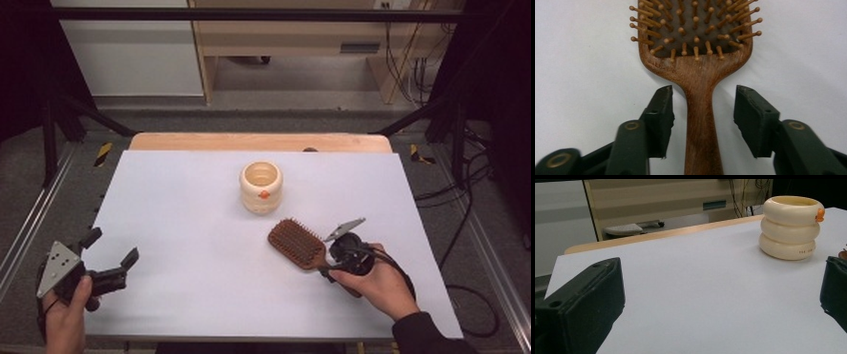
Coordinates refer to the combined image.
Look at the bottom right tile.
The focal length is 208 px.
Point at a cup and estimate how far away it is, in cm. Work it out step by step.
Pixel: (790, 227)
Opposite edges: (761, 223), (819, 232)
Span in the image = √((819 − 761)² + (232 − 223)²) = 59 px
True span ≈ 9.7 cm
Distance from the camera = focal length × true span / span in the image = 208 × 9.7 / 59 = 34.2 cm
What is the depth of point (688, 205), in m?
1.614
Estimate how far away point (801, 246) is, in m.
0.357
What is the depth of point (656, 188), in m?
1.450
